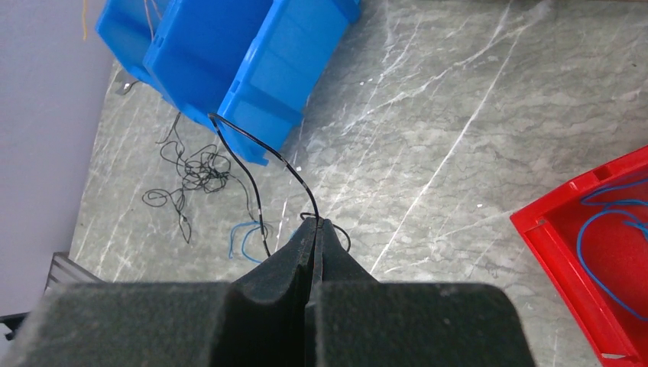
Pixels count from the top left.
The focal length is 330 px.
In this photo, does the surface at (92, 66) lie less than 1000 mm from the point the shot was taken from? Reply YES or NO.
YES
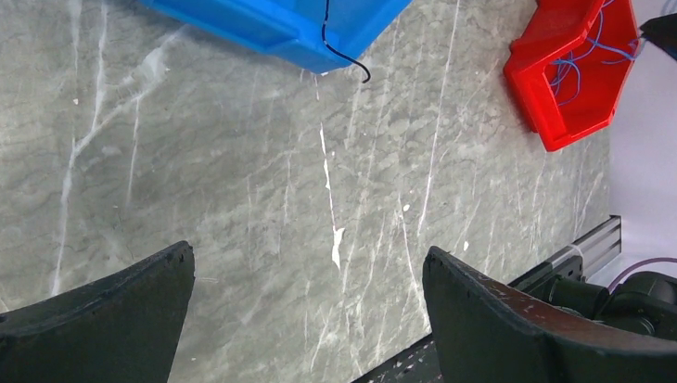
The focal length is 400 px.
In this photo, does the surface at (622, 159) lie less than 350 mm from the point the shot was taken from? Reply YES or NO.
NO
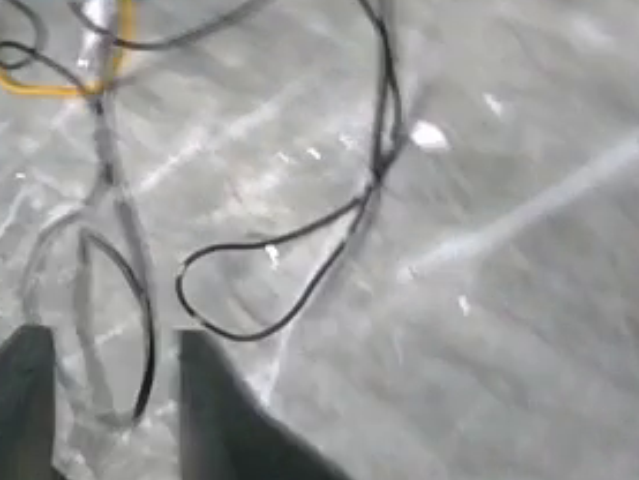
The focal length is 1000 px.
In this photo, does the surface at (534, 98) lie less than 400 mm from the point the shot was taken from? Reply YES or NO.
YES
